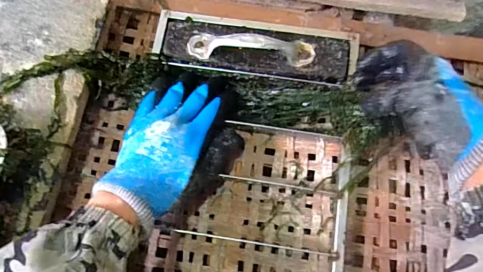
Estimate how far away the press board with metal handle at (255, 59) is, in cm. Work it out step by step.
Endpoints: (164, 38), (349, 63)
Physical size: about 22.0 cm
Size in pixels = sqrt((349 - 164)^2 + (63 - 38)^2) = 187 px
Focal length: about 360 px
Depth = focal length * physical size / size in pixels = 360 * 22.0 / 187 = 42.4 cm
